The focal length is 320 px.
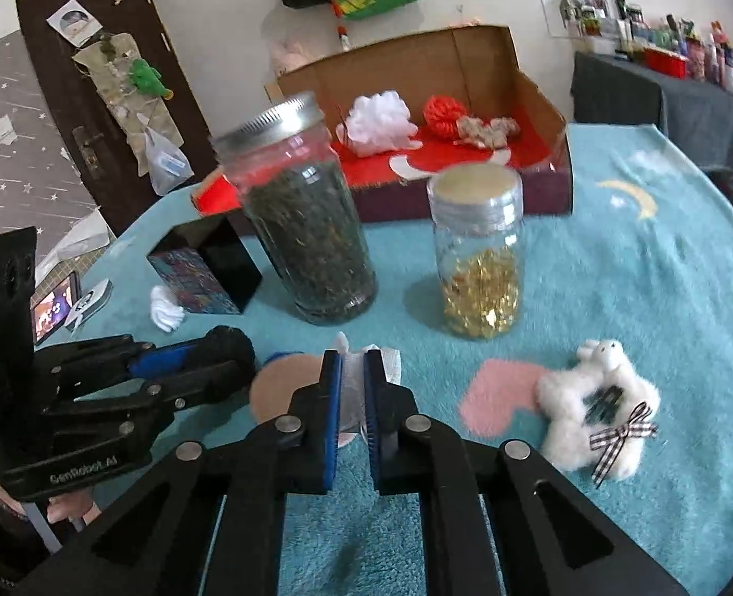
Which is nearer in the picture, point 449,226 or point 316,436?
point 316,436

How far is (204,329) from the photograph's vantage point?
9.05 inches

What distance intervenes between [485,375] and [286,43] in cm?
152.0

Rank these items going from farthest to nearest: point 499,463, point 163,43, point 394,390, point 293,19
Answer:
1. point 163,43
2. point 293,19
3. point 394,390
4. point 499,463

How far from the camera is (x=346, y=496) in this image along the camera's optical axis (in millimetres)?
121

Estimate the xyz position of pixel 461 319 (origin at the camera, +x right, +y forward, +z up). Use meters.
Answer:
(0.048, 0.159, -0.011)

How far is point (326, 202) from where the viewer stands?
0.497ft

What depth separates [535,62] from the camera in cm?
85.8

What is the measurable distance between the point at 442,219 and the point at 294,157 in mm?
70

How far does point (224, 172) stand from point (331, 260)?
2.82 inches

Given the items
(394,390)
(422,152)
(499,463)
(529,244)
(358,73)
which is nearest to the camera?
(499,463)

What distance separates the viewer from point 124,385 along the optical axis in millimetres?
199

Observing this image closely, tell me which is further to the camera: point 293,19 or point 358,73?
point 293,19

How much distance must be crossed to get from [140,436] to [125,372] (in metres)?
0.077

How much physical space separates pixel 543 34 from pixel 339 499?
4.644ft

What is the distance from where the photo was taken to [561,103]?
940 millimetres

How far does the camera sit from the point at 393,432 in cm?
7.8

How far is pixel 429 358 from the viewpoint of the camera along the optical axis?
16.2cm

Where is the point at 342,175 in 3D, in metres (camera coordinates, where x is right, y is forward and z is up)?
(-0.012, 0.159, 0.064)

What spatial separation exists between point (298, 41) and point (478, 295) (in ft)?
4.784

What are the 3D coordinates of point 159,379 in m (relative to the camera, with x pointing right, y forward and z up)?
(-0.096, 0.124, -0.040)

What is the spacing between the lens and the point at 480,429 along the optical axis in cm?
12.7

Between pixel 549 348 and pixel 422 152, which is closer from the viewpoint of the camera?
pixel 549 348
